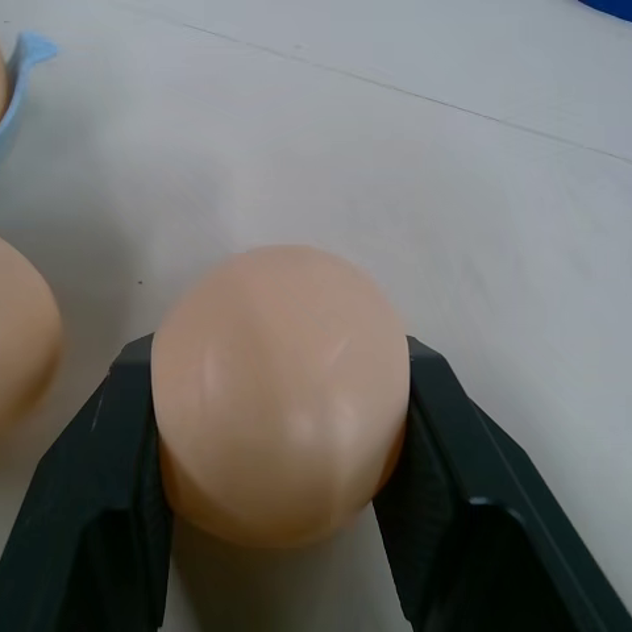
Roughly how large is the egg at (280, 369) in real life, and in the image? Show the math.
Actual size: about 4.2 cm
Endpoints: (280, 246), (280, 547)
Apparent size = 547 - 246 = 301 px
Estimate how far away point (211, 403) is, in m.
0.063
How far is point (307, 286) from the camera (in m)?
0.071
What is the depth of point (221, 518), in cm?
6.5
